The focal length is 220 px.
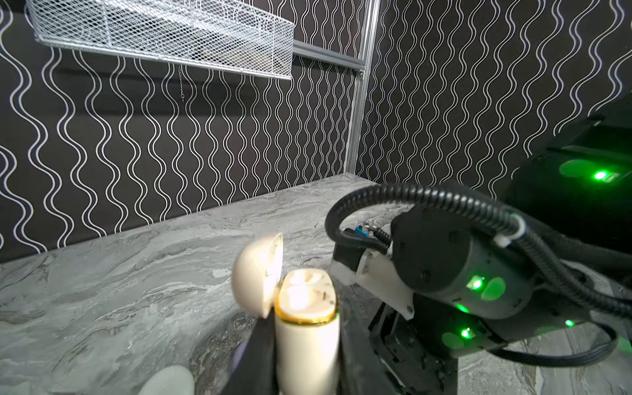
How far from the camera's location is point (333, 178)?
34.22 inches

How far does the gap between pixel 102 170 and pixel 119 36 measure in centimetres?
25.6

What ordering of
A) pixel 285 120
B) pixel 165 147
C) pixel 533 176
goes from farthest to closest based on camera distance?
1. pixel 285 120
2. pixel 165 147
3. pixel 533 176

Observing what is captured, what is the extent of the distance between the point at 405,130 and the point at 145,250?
81.0 cm

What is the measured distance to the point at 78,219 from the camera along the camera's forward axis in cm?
43.1

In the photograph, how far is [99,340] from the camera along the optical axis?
0.262 m

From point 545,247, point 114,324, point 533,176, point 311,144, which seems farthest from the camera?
point 311,144

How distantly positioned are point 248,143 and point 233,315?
1.450 feet

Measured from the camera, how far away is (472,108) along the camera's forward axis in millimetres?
639

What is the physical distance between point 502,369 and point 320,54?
75.1 cm

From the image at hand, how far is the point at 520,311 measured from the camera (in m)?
0.129

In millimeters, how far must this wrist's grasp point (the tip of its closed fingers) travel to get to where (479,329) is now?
145

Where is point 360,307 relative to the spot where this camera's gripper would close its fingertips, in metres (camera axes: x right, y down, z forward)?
(0.077, 0.124, 0.241)

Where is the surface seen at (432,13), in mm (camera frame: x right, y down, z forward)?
(374, -488, 675)

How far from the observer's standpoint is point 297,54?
0.631 meters

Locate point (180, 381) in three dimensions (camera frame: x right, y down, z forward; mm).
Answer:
(-128, 181, 216)

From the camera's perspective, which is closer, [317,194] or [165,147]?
[165,147]

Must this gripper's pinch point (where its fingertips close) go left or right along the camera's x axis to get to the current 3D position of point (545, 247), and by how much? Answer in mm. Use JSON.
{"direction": "right", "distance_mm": 116}

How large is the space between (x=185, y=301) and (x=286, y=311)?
0.327 metres

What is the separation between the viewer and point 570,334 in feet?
1.061

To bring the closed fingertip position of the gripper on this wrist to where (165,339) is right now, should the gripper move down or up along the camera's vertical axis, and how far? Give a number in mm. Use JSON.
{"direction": "down", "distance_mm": 126}

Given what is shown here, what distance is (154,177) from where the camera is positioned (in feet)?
1.638

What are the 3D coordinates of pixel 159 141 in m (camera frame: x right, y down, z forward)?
(-0.335, -0.090, 0.489)

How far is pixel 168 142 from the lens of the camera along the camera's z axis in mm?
502

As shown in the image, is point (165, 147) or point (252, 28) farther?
point (165, 147)

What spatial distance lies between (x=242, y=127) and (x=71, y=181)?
35.7cm

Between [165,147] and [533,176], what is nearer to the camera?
[533,176]
